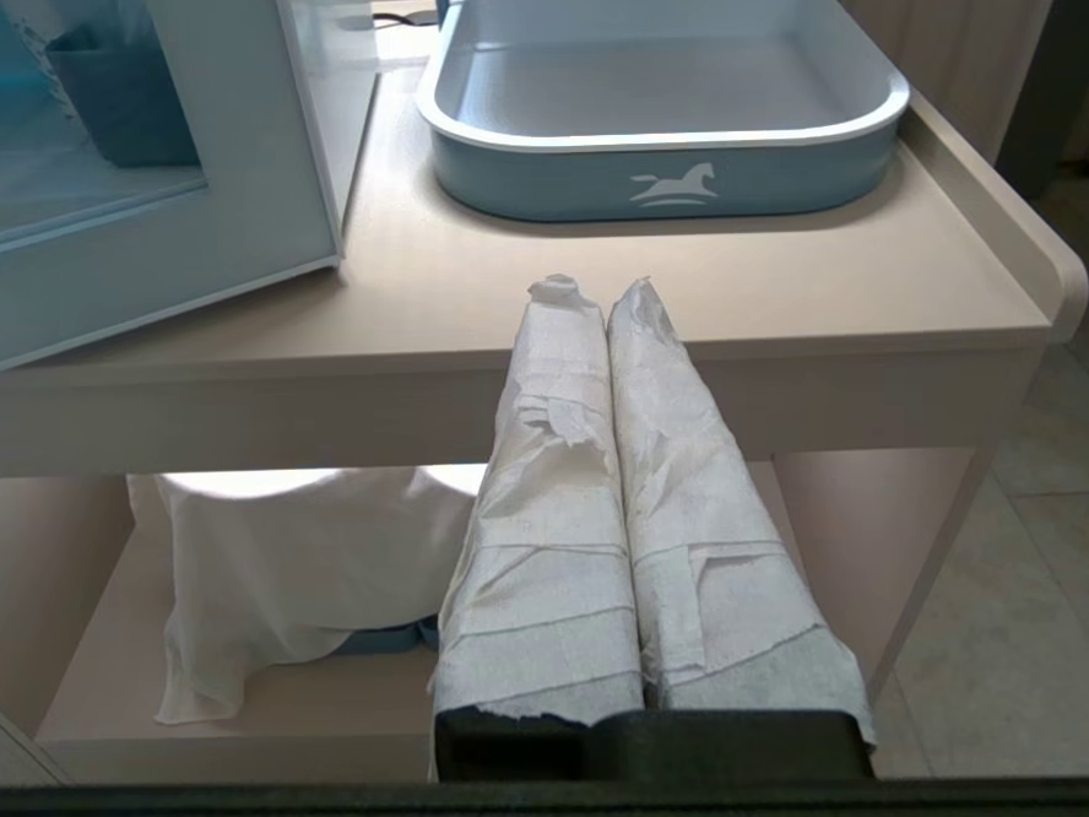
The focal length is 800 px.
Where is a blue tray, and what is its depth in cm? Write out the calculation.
Location: (666, 173)
Opposite edges: (418, 113), (909, 89)
Span in the image = sqrt((909 - 418)**2 + (113 - 89)**2) = 492 px
True span ~ 34.0 cm
Distance from the camera = focal length * true span / span in the image = 800 * 34.0 / 492 = 55.3 cm
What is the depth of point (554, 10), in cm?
78.0
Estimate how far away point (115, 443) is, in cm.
50.1
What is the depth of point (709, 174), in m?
0.52
